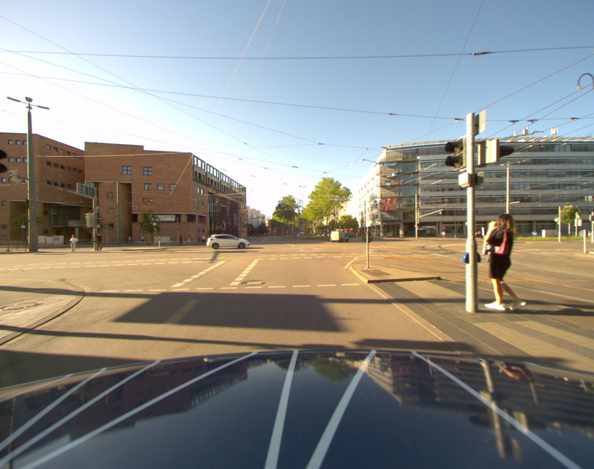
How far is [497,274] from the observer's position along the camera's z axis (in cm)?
387

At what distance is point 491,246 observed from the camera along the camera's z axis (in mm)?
4005

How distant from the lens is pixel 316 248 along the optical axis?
74.3ft

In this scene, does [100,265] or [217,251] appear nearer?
[100,265]

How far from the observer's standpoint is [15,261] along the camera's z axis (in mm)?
16153

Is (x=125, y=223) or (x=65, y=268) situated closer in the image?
(x=65, y=268)

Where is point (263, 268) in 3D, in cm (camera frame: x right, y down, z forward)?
(-152, 160, 1065)

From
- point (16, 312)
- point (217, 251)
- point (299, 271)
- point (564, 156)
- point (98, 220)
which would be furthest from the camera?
point (564, 156)

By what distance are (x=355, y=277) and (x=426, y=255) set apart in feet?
32.3

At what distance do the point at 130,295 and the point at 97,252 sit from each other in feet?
68.9

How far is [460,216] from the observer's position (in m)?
60.2

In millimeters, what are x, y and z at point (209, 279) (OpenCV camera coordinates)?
(-3317, 1709, 8708)

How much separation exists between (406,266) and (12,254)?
32.5 meters

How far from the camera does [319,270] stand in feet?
32.2

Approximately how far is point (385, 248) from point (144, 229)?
50.2m

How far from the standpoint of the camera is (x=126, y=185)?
166ft

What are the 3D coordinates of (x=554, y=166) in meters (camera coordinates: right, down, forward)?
(67.24, -17.74, 59.98)

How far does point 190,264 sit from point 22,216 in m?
52.0

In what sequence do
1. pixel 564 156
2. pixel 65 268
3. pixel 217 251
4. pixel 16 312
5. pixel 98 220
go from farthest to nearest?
1. pixel 564 156
2. pixel 98 220
3. pixel 217 251
4. pixel 65 268
5. pixel 16 312

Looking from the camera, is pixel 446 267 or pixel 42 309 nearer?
pixel 42 309

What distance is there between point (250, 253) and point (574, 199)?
87.8 m

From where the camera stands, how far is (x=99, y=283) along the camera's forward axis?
844 cm

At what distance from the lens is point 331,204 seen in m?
70.0
